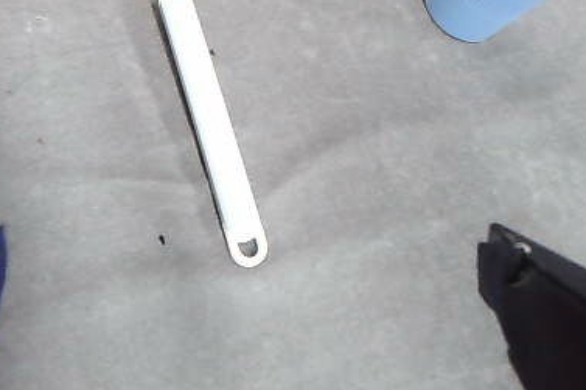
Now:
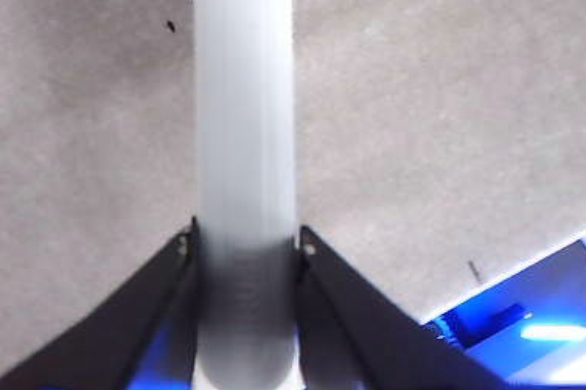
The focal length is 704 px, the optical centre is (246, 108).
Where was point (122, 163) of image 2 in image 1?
[105, 355]
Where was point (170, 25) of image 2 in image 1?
[161, 238]
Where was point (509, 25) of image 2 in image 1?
[422, 279]
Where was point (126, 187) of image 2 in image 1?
[106, 378]
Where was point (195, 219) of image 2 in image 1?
moved
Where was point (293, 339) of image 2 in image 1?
moved
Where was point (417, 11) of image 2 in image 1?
[355, 257]
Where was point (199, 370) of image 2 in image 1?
moved
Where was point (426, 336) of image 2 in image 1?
on the gripper
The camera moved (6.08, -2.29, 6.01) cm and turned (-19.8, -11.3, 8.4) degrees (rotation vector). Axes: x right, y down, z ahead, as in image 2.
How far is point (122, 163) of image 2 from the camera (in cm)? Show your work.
In image 1: (105, 355)
Lens distortion: small
Corrected for the turn = (105, 355) rotated by (19.8, 11.3, -8.4) degrees = (268, 107)
Parallax in x = 268 - 122 = 146 px
Pixels from centre = 268 - 246 = 22 px
Depth = (focal length × move right - pixels from centre × move ahead) / parallax = (704 × 6.08 - 22 × 6.01) / 146 = (4280.32 - 132.22) / 146 = 4148.1 / 146 = 28.4 cm
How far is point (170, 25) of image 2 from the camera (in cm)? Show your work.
In image 1: (161, 238)
Lens distortion: small
Corrected for the turn = (161, 238) rotated by (19.8, 11.3, -8.4) degrees = (303, -7)
Parallax in x = 303 - 170 = 133 px
Pixels from centre = 303 - 246 = 57 px
Depth = (focal length × move right - pixels from centre × move ahead) / parallax = (704 × 6.08 - 57 × 6.01) / 133 = (4280.32 - 342.57) / 133 = 3937.75 / 133 = 29.6 cm
